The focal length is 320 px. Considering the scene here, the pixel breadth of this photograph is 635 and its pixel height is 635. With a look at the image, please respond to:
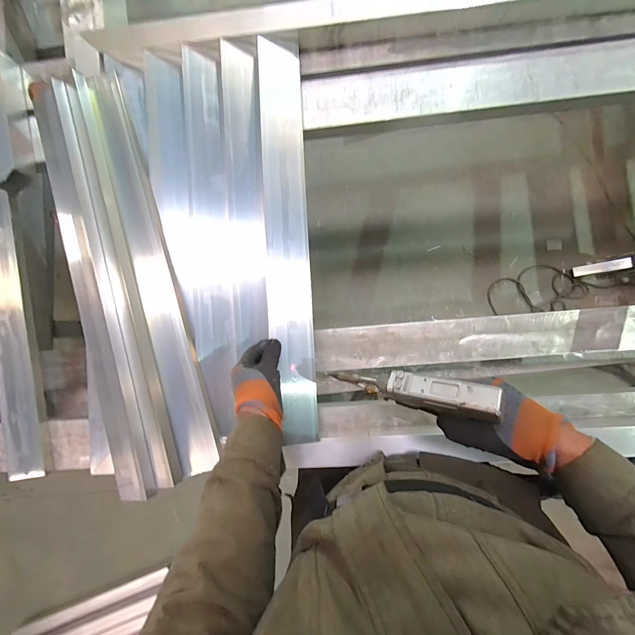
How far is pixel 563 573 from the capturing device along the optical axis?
0.715 feet

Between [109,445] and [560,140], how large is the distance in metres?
1.90

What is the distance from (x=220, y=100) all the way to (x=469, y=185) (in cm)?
112.8

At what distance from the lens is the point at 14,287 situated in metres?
0.65

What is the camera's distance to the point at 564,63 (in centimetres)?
61.4

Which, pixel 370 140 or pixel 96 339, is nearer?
pixel 96 339

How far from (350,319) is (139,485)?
3.205 ft

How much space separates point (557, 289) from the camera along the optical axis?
132.2cm

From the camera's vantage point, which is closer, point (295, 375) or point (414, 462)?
point (414, 462)

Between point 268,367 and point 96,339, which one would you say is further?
point 96,339

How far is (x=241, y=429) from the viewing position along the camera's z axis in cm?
43.5

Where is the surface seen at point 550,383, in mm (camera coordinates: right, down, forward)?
(985, 279, 1365)

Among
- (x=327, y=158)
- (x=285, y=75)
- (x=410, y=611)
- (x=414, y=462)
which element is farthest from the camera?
(x=327, y=158)

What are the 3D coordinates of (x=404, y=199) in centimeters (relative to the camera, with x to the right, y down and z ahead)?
(37.1, -50.4, 137.9)

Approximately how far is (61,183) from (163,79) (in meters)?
0.28

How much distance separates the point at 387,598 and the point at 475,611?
0.06m

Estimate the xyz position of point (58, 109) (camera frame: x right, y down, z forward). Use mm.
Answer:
(-464, -372, 578)

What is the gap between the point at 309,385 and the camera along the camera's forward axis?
1.819ft

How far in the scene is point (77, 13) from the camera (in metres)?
0.72

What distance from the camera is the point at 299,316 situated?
22.28 inches

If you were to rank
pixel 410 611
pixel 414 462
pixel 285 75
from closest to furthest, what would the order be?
pixel 410 611 → pixel 414 462 → pixel 285 75

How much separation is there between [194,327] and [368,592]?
1.577 ft

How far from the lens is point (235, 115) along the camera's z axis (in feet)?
2.03
